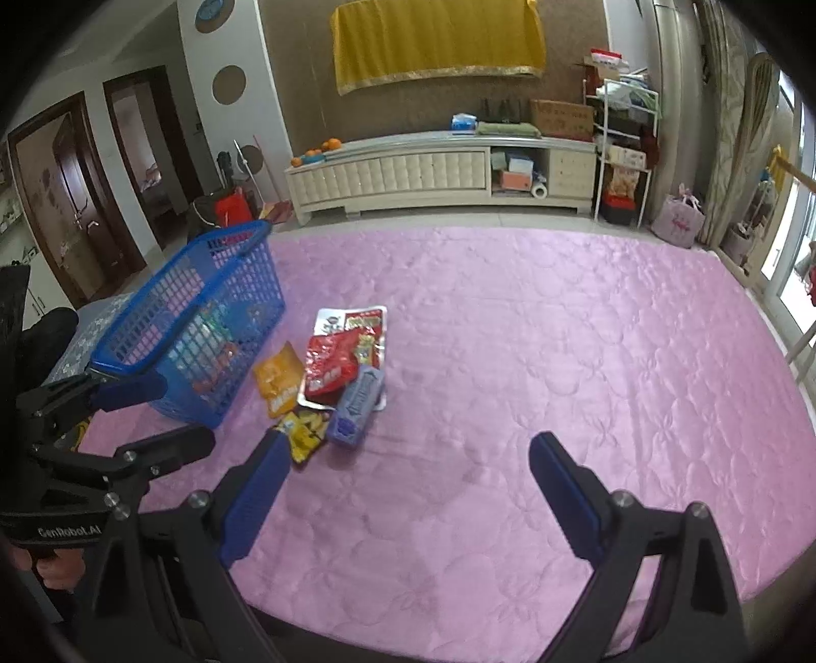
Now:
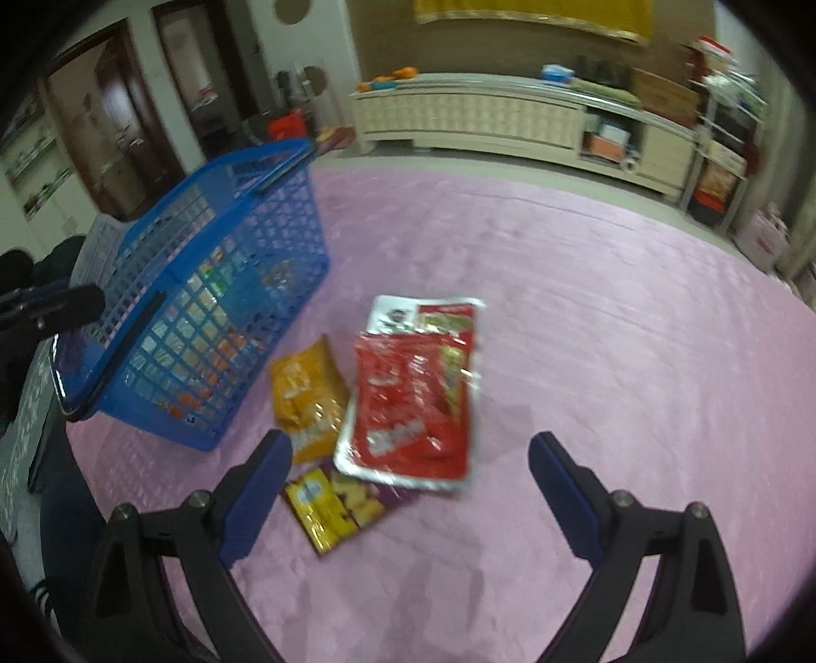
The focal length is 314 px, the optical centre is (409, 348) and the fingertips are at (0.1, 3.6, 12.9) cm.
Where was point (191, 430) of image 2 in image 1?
[203, 407]
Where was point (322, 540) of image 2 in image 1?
[298, 456]
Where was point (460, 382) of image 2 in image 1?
[372, 353]
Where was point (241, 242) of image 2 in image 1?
[223, 296]
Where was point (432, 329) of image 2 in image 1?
[354, 327]
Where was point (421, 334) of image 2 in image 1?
[347, 330]
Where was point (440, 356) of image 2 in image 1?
[359, 338]
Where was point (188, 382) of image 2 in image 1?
[199, 376]
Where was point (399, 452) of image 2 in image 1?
[339, 393]
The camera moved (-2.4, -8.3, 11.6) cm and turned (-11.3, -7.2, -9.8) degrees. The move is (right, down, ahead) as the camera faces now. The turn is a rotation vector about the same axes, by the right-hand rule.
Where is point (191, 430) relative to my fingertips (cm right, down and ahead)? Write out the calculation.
Match in image 1: (203, 407)
Lens distortion: too large to triangulate
Depth by eye ≈ 16.1 cm
Right of the camera ≈ -14.0 cm
Down from the camera ≈ 5.3 cm
From the fingertips = (right, down, depth) - fingertips = (-14.0, 5.3, 16.1) - (0.1, 3.6, 12.9) = (-14.1, 1.7, 3.2) cm
Between the fingers? no
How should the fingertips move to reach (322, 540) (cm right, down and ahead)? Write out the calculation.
Match in image 1: (298, 456)
Lens distortion: too large to triangulate
Depth by eye ≈ 15.0 cm
Right of the camera ≈ -5.0 cm
Down from the camera ≈ 11.1 cm
From the fingertips = (right, down, depth) - fingertips = (-5.0, 11.1, 15.0) - (0.1, 3.6, 12.9) = (-5.1, 7.5, 2.1) cm
Between the fingers? no
